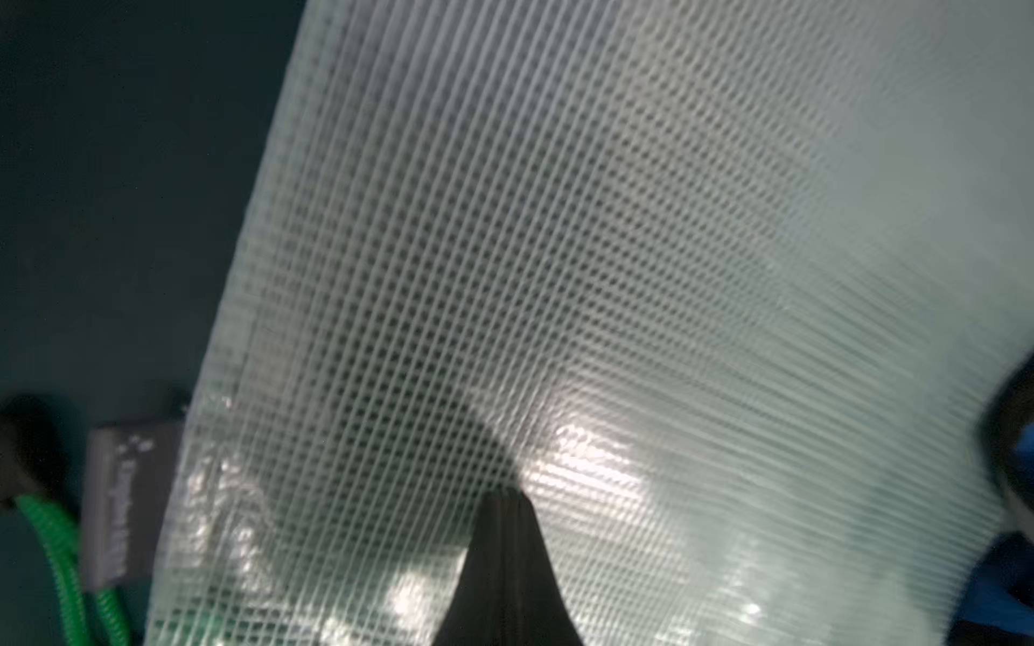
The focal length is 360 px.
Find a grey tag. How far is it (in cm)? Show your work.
Position in the image: (127, 502)
Edge pixels: (123, 582), (136, 421)
Size in the image = √((136 − 123)² + (582 − 421)²) = 162 px
Physical size ≈ 3.6 cm
Depth = focal length × physical size / size in the image = 360 × 3.6 / 162 = 8.0 cm
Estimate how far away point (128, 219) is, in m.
0.066
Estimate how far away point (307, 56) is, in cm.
6.7
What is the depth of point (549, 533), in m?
0.100
